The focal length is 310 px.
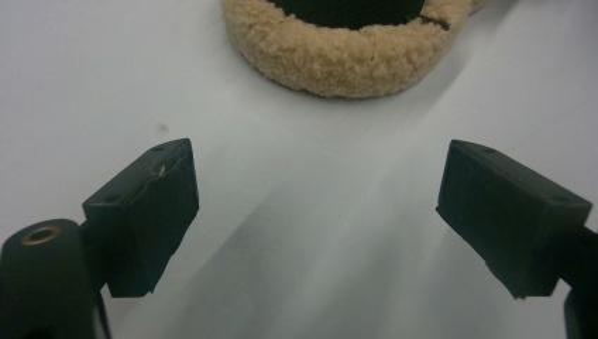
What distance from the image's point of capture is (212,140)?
138 millimetres

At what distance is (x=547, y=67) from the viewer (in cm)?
17.4

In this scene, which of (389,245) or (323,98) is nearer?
(389,245)

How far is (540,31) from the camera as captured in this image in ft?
0.62

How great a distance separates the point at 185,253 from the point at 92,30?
14.8cm

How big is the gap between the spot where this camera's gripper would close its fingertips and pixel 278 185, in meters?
0.03

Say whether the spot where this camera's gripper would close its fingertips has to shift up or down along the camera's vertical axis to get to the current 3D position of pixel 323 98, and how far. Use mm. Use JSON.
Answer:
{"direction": "up", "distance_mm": 31}

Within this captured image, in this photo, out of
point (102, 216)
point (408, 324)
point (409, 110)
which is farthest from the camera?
point (409, 110)

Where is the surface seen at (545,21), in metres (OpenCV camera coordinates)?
(0.158, -0.095, 0.196)

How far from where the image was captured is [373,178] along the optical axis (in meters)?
0.13

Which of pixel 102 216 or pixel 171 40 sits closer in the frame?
pixel 102 216

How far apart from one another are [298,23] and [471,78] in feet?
0.33

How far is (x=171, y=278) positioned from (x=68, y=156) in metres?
0.07

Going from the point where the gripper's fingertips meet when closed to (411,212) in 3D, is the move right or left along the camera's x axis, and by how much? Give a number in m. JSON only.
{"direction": "right", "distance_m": 0.041}

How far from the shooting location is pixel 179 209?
0.09 m

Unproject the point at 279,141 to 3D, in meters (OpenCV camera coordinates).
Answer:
(-0.009, -0.013, 0.139)

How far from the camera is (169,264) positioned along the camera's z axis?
110 millimetres

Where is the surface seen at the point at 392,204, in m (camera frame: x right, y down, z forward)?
(0.039, 0.014, 0.126)

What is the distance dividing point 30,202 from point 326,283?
11.9 centimetres

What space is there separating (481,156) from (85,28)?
210 millimetres

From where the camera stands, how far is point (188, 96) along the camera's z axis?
15.1 cm

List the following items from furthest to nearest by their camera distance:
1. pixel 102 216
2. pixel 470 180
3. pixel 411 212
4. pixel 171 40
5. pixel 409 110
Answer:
pixel 171 40
pixel 409 110
pixel 411 212
pixel 470 180
pixel 102 216

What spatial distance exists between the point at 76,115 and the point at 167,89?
0.138 ft

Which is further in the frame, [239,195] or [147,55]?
[147,55]

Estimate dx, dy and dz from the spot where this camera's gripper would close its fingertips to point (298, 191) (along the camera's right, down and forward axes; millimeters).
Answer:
(-5, 14, 19)

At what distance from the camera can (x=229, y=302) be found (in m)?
0.10

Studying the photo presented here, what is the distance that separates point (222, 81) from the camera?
6.20 inches
